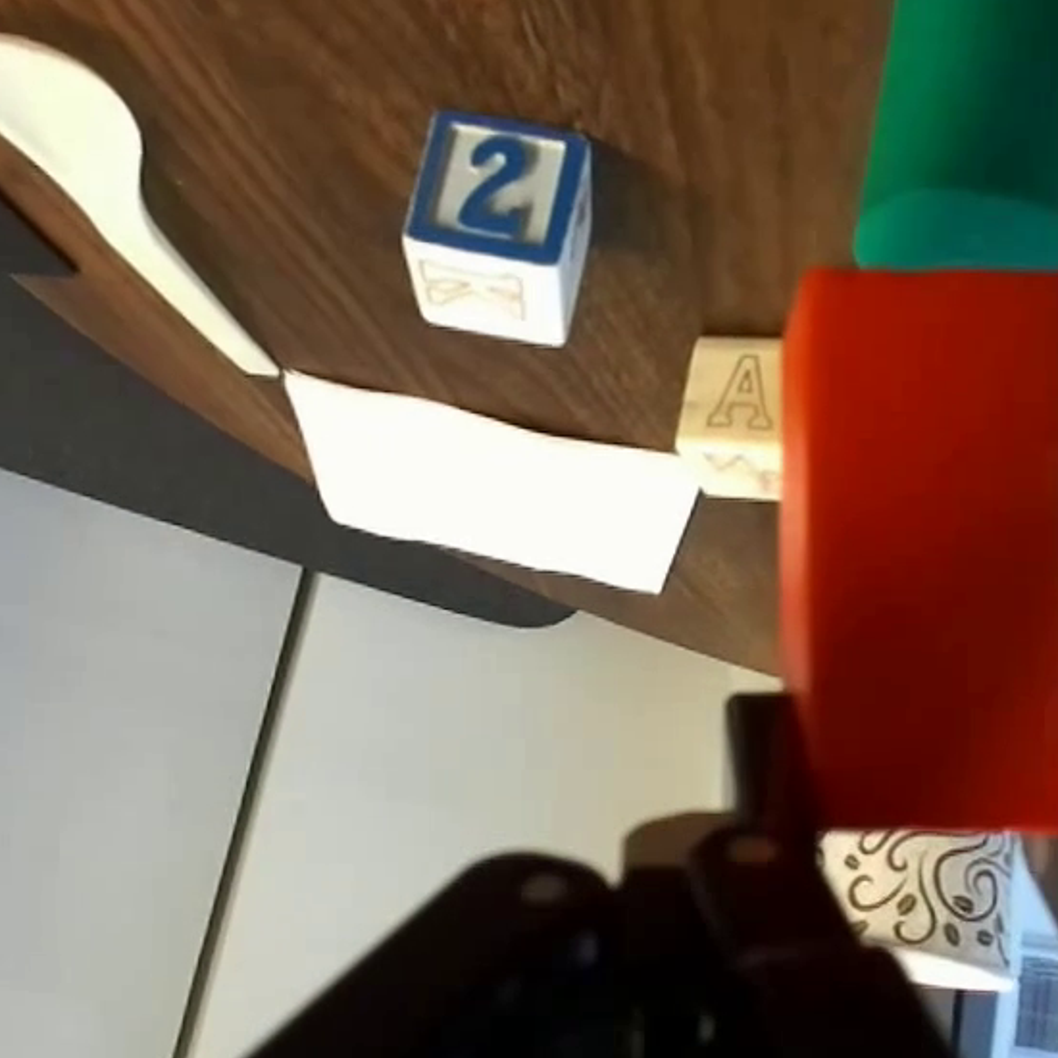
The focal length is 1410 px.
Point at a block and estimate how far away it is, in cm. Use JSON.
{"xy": [933, 535], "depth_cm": 15.1}
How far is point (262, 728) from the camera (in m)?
1.699
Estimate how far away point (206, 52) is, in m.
0.267
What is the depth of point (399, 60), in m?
0.259
